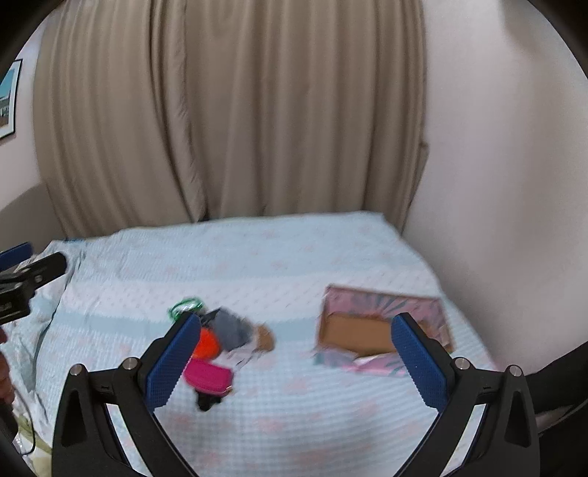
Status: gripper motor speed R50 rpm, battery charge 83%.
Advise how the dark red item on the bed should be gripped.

Pinch it gently, then lift

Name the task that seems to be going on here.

Tidying small items into a box

Let me know the depth of the box at (371, 326). Use millimetres. Just the number.

544

Please estimate how far the box at (371, 326) lies from the surface at (328, 151). Use millimetres. Just the number.

736

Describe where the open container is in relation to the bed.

The open container is resting on top of the bed.

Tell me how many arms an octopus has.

Eight arms

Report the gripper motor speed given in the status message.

The gripper motor speed is R50 rpm.

